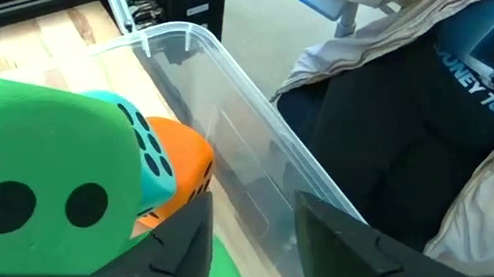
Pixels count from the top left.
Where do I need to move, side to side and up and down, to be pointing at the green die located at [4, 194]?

Slide 7.8 cm left and 0.6 cm up.

